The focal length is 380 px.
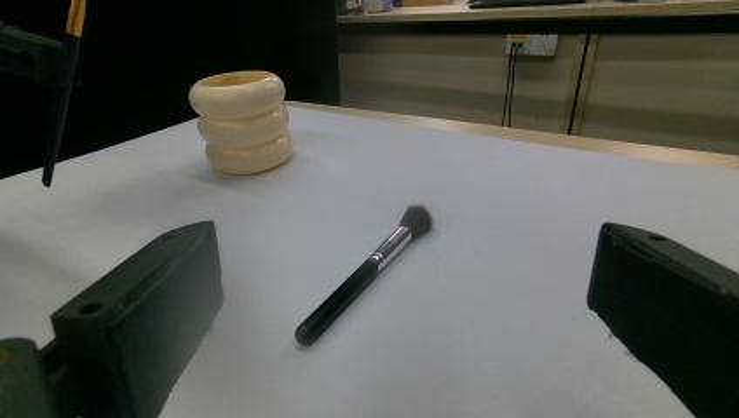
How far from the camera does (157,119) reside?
0.965 meters

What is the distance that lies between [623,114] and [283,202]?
1430 mm

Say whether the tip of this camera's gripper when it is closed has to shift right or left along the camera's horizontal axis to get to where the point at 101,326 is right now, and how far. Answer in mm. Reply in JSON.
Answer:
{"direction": "left", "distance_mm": 47}

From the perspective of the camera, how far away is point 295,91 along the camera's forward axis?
1406 mm

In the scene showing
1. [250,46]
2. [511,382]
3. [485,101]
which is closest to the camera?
[511,382]

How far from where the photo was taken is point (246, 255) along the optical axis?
298mm

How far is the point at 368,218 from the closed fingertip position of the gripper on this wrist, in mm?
221

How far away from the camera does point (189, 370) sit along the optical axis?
21.1 cm

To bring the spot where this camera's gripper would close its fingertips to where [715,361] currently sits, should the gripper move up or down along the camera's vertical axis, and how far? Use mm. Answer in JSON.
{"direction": "down", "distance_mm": 17}

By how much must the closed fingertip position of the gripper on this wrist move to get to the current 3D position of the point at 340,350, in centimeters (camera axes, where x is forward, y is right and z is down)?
(10.2, -2.5, 7.4)

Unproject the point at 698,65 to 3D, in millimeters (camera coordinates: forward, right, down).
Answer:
(1183, 1033, -450)

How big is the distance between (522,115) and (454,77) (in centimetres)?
31.7

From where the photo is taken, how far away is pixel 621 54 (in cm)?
127.2

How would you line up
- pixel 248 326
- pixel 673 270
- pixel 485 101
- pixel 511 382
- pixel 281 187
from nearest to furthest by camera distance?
pixel 673 270 < pixel 511 382 < pixel 248 326 < pixel 281 187 < pixel 485 101

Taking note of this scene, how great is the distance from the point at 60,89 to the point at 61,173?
1.029 ft

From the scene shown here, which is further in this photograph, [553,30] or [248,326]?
[553,30]

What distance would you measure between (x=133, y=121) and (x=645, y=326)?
1076mm

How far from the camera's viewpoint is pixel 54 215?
1.241 feet

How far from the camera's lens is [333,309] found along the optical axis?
0.232m

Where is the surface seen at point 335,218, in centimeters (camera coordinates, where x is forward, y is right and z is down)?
(33.7, -3.0, 0.9)

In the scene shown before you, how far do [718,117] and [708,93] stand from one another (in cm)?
8.8

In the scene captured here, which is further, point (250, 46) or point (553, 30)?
point (250, 46)

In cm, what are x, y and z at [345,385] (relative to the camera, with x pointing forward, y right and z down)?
(19.5, -1.2, 9.2)

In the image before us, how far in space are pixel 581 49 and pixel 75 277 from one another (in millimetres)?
1528

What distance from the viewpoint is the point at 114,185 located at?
0.432 m

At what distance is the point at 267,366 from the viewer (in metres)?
0.208

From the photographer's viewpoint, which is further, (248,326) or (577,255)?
(577,255)
